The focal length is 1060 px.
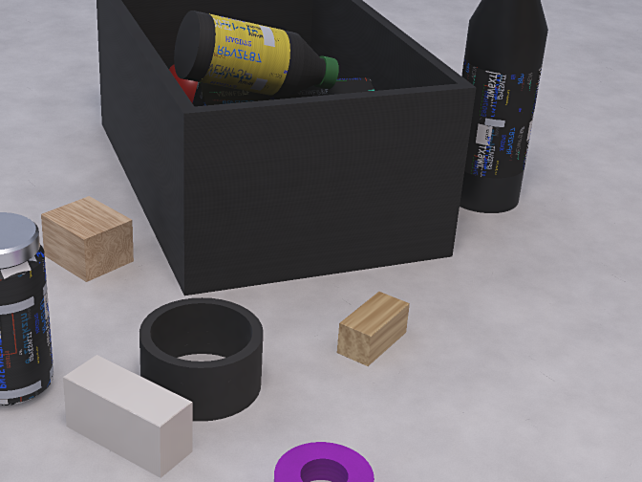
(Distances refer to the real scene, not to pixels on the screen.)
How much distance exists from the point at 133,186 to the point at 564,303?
44.4 centimetres

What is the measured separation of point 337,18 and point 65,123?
33.5cm

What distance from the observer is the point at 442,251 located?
1.00 m

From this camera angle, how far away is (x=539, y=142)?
1251 mm

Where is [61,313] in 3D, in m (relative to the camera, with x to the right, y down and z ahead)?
(-0.217, 0.060, 0.883)

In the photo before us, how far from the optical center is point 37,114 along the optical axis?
1.24m

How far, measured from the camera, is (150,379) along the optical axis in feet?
2.54

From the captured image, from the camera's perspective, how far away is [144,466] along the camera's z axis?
0.72 m

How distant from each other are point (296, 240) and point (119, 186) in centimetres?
24.9

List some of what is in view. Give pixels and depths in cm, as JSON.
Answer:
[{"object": "block", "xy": [128, 415], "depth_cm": 71.0}, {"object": "jar", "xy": [2, 307], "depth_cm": 72.7}]

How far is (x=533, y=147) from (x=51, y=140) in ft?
1.81

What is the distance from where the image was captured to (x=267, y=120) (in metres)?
0.86

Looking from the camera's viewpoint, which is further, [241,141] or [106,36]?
[106,36]

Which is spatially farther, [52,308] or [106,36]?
[106,36]

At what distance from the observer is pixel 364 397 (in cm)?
81.0

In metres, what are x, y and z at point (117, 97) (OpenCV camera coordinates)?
(-0.211, -0.150, 1.101)

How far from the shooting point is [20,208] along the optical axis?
3.396 ft

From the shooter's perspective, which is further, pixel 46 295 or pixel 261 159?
pixel 261 159
